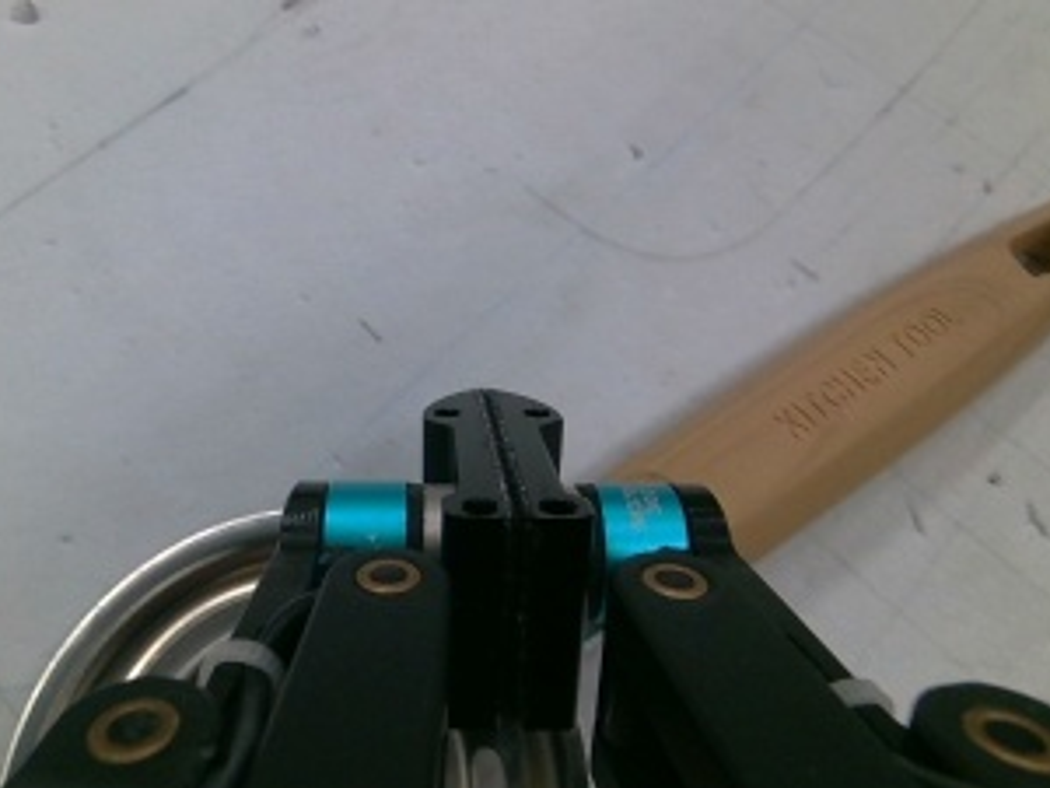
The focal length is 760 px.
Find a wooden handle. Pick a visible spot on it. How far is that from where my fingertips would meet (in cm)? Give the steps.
Where the fingertips would meet: at (478, 470), depth: about 11.4 cm
Wooden handle: at (817, 422), depth: about 11.2 cm
Forward = object depth - fingertip depth = 11.2 - 11.4 = -0.2 cm
Right of the fingertips: about 5.0 cm
Down from the fingertips: about -0.7 cm
Total distance = sqrt(forward^2 + right^2 + down^2) = sqrt((-0.2)^2 + 5.0^2 + (-0.7)^2) = 5.1 cm
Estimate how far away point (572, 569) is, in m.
0.07
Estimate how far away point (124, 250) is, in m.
0.14
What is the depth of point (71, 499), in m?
0.12
